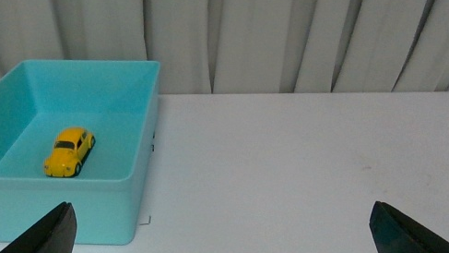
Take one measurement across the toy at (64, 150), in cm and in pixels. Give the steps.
Physical size ≈ 4.4 cm
Edge pixels: (54, 145), (83, 161)
Size in pixels = √((83 − 54)² + (161 − 145)²) = 33 px
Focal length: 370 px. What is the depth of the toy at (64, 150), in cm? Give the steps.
Depth = focal length × physical size ÷ size in pixels = 370 × 4.4 ÷ 33 = 49.3 cm
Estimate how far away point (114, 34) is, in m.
0.613
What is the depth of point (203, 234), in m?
0.419
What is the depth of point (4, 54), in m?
0.647
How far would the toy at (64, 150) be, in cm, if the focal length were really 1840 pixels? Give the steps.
Depth = focal length × physical size ÷ size in pixels = 1840 × 4.4 ÷ 33 = 245.3 cm
